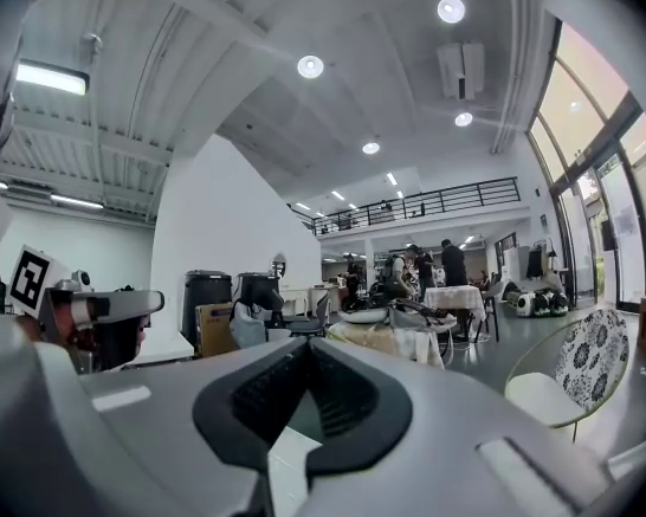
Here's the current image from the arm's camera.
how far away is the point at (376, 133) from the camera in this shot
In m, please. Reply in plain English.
The point at (376, 133) lies at roughly 5.235 meters from the camera.
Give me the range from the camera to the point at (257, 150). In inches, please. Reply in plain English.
The estimated depth of the point at (257, 150) from the camera is 237.0 inches.
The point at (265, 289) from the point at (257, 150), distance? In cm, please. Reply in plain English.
Measured in 3D, the distance from the point at (265, 289) to the point at (257, 150) is 603.7 centimeters.
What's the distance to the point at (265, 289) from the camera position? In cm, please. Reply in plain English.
In this image, the depth of the point at (265, 289) is roughly 258.8 centimeters.
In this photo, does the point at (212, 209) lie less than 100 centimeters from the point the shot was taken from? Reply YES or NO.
NO.
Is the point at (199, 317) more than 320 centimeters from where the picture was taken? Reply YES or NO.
NO.
